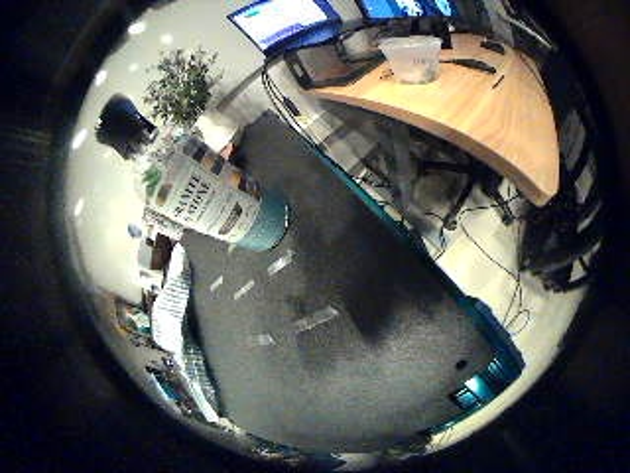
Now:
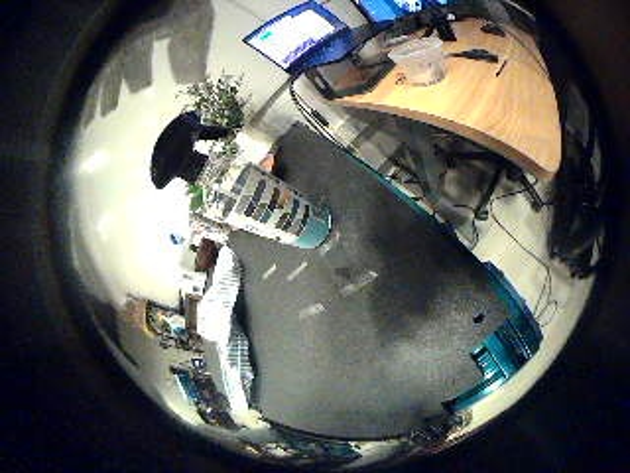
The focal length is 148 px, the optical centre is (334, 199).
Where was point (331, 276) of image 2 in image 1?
[282, 304]
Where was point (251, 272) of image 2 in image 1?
[199, 281]
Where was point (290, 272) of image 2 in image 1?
[238, 290]
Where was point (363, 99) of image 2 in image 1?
[342, 91]
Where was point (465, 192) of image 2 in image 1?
[435, 200]
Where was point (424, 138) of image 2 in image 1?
[401, 143]
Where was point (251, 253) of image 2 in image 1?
[201, 257]
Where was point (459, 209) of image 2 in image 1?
[428, 217]
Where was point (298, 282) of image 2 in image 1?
[246, 303]
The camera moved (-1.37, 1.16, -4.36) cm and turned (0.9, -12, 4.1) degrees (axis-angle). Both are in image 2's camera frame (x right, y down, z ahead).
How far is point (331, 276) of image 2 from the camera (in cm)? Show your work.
Match in image 1: (282, 304)
Lens distortion: too large to triangulate
Depth by eye ≈ 16.8 cm
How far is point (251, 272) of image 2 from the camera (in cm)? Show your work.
Match in image 1: (199, 281)
Lens distortion: too large to triangulate
Depth by eye ≈ 29.5 cm
